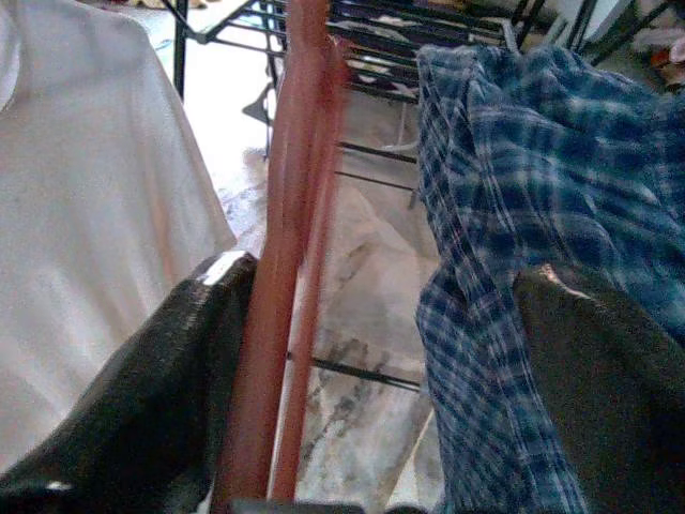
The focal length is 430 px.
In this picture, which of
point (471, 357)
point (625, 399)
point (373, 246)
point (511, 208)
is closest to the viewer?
point (625, 399)

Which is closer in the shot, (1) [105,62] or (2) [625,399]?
(2) [625,399]

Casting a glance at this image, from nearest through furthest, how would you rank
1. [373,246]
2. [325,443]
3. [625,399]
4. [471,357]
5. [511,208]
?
1. [625,399]
2. [511,208]
3. [471,357]
4. [325,443]
5. [373,246]

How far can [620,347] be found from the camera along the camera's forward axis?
0.07m

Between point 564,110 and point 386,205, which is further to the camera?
point 386,205

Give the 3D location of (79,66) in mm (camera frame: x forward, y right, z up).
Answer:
(315, -195, 139)

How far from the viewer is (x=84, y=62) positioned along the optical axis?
1.035 feet

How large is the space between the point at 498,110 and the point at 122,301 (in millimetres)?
326

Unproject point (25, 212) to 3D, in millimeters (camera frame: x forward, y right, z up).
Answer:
(290, -216, 29)

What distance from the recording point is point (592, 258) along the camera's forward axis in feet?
0.51

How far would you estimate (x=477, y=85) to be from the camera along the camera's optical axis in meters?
0.21

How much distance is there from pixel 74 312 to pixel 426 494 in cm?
66.3

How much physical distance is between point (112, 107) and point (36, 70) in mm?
55

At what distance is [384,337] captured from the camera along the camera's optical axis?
2.994 ft

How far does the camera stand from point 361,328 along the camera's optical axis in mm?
917

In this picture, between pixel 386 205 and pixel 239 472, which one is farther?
pixel 386 205

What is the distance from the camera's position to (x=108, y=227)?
349mm

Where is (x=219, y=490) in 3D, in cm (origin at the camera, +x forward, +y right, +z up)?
(6.9, -2.0, -3.8)

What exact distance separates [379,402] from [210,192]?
57.3cm

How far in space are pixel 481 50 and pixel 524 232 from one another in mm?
109

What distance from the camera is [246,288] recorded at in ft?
0.28

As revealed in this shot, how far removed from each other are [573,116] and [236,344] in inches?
7.23

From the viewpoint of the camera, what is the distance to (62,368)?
31.2 centimetres
